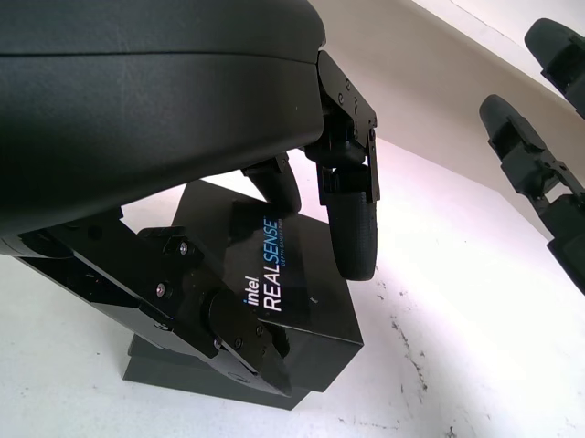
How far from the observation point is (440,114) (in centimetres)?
58.6

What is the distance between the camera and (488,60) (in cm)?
53.5

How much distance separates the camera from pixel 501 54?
20.74 inches

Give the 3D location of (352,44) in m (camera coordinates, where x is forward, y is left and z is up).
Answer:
(0.501, -0.085, 0.241)

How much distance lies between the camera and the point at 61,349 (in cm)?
14.9

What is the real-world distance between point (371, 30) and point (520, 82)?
26.5cm

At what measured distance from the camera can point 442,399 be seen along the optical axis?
0.723 ft

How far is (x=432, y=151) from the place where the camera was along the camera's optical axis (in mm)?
632

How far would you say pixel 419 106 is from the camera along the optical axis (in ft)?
1.880

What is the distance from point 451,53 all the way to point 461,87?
0.199 feet

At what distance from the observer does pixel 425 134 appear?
1.993ft

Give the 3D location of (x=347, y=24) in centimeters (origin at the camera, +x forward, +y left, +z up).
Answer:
(48.3, -7.6, 26.0)

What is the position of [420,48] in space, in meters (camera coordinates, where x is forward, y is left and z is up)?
(0.516, -0.185, 0.242)

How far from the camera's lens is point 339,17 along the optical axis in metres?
0.476
